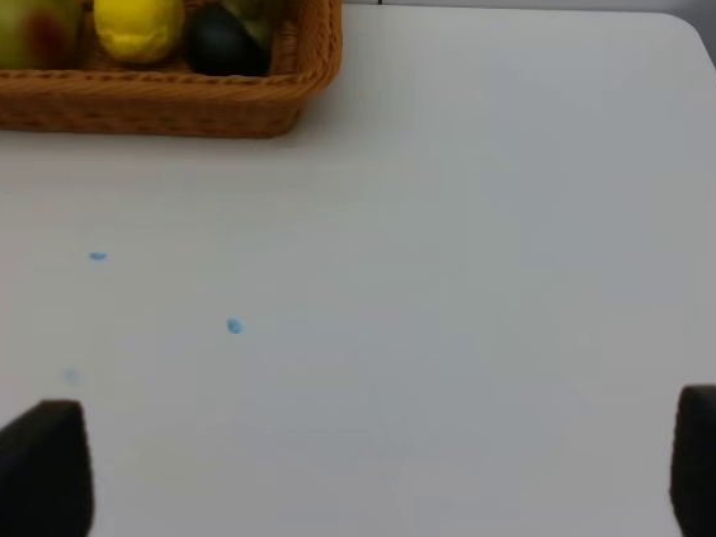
how far forward along the gripper's pointing direction is the orange-tan basket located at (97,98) relative to the finger tips
[A] 18.9cm
[B] 27.0cm
[C] 38.7cm
[C]
How far do the fingertips need to slide left or right to match up with the orange-tan basket?
[A] 16.9cm to the right
[B] 16.9cm to the left
[B]
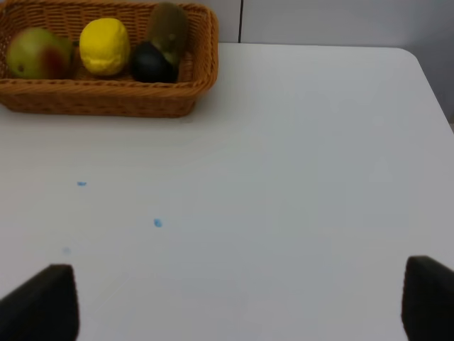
how far forward along the gripper's pointing direction is the orange-tan basket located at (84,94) relative to the finger tips
[A] 84.0cm
[B] 38.4cm
[B]
How far do the fingertips need to slide left or right to match up with the orange-tan basket?
[A] 16.5cm to the left
[B] 16.5cm to the right
[A]
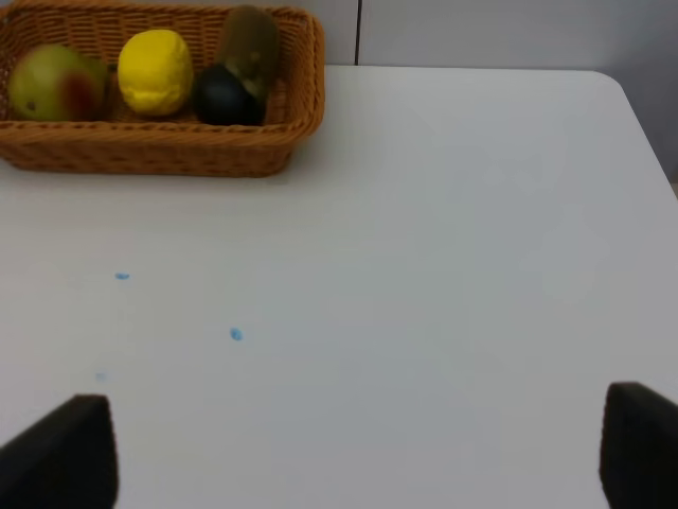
how far forward along the gripper's pointing direction is the orange-tan basket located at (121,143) relative to the finger tips
[A] 69.4cm
[B] 38.5cm
[B]
How far do the fingertips need to slide left or right to match up with the orange-tan basket?
[A] 16.9cm to the left
[B] 16.9cm to the right
[A]
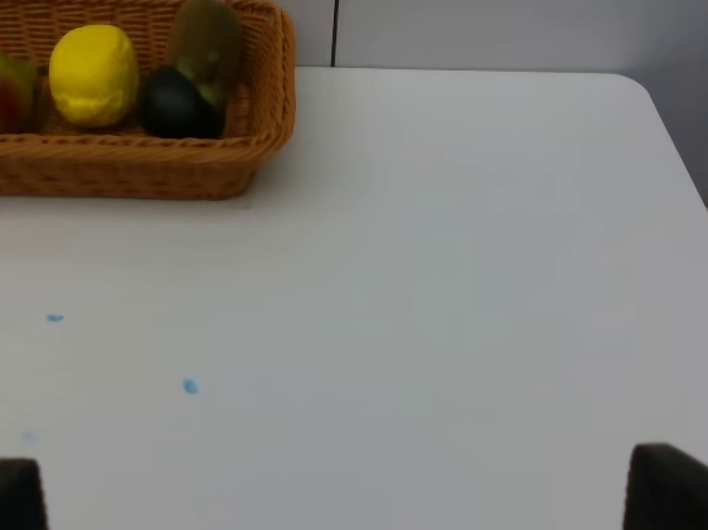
how far forward along the gripper's pointing direction is the orange-tan basket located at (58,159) relative to the finger tips
[A] 21.8cm
[B] 38.2cm
[B]
How far do the fingertips need to slide left or right to match up with the orange-tan basket?
[A] 16.4cm to the right
[B] 16.4cm to the left
[B]
